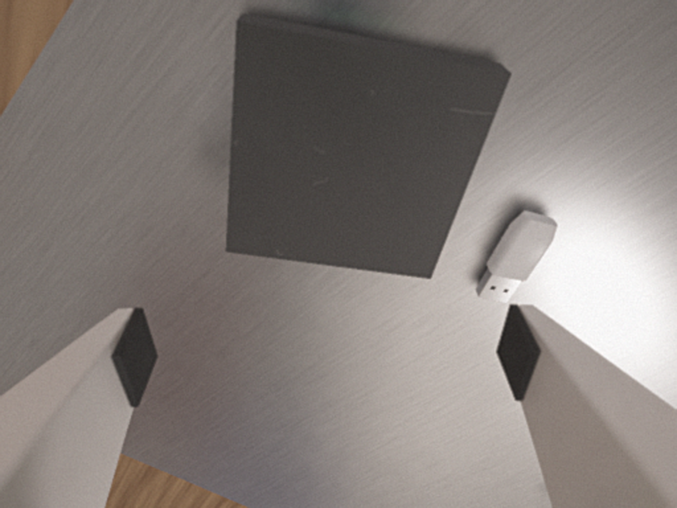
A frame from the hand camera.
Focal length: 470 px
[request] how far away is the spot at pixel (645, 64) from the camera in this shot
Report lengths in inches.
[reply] 5.1 in.
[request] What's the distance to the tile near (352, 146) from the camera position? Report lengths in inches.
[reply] 5.2 in.
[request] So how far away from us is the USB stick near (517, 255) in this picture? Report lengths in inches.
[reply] 6.3 in.
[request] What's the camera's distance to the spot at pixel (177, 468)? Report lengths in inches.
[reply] 10.0 in.
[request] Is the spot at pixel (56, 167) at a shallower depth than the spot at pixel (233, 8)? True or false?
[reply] False.
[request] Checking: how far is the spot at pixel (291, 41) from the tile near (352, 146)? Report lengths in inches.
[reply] 1.2 in.
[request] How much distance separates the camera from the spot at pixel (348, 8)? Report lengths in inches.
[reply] 4.7 in.
